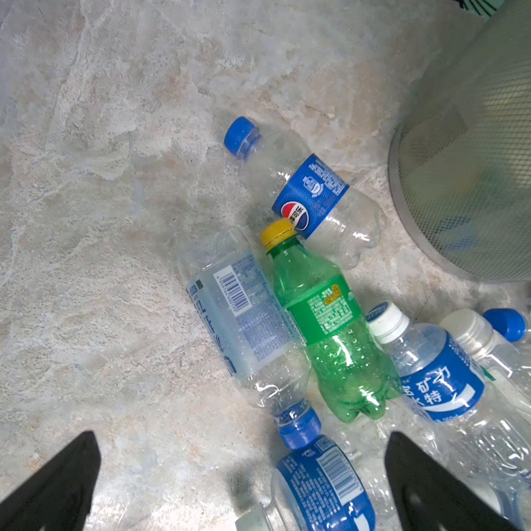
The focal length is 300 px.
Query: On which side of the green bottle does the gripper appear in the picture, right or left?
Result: left
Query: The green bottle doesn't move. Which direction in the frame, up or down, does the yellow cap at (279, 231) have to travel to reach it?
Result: down
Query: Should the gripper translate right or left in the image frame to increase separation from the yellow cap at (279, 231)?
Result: left
